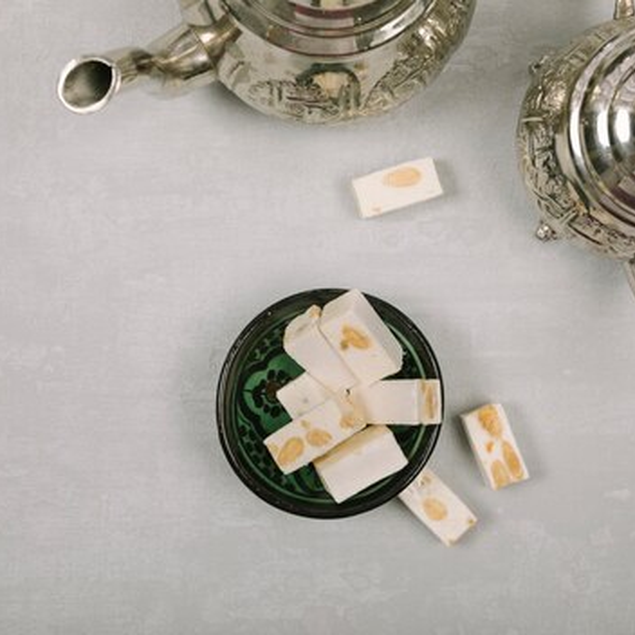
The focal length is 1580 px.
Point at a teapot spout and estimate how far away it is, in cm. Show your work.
Position in the image: (147, 67)
Opposite edges: (58, 92), (235, 36)
Span in the image = √((235 - 58)² + (92 - 36)²) = 186 px
Physical span ≈ 8.6 cm
Distance = focal length × physical span / span in the image = 1580 × 8.6 / 186 = 73.1 cm
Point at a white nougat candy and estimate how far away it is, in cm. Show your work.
Position in the image: (359, 462)
Opposite edges: (323, 484), (397, 442)
Span in the image = √((397 - 323)² + (484 - 442)²) = 85 px
Physical span ≈ 4.4 cm
Distance = focal length × physical span / span in the image = 1580 × 4.4 / 85 = 81.8 cm
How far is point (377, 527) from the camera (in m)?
0.874
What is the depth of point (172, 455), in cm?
87.2
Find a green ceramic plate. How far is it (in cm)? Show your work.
Position in the image: (267, 414)
Opposite edges: (219, 383), (432, 450)
Span in the image = √((432 - 219)² + (450 - 383)²) = 223 px
Physical span ≈ 11.9 cm
Distance = focal length × physical span / span in the image = 1580 × 11.9 / 223 = 84.3 cm
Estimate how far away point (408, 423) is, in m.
0.823
